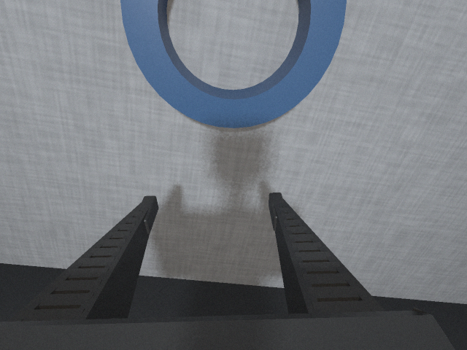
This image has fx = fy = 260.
- distance left right from fingers to the roll of tape near x=240, y=102?
- right 1.5 cm
- distance left right from fingers to the spot at pixel x=242, y=266?
- right 2.0 cm
- distance left right from fingers to the spot at pixel x=398, y=254?
- right 17.5 cm
